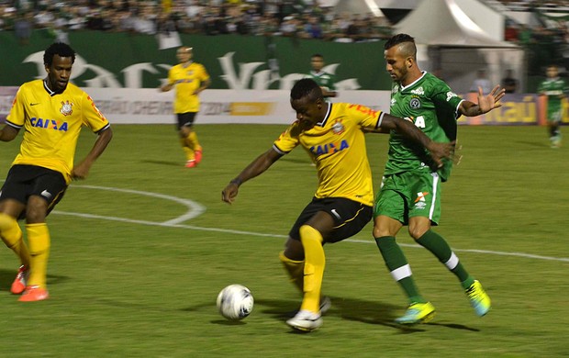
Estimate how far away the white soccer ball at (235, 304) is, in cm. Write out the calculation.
Edge pixels: (216, 302), (254, 302)
Real size ≈ 28.0 cm
Size in the image = 254 − 216 = 38 px
Focal length ≈ 2050 px
Depth = focal length × real size / size in the image = 2050 × 28.0 / 38 = 1510.5 cm
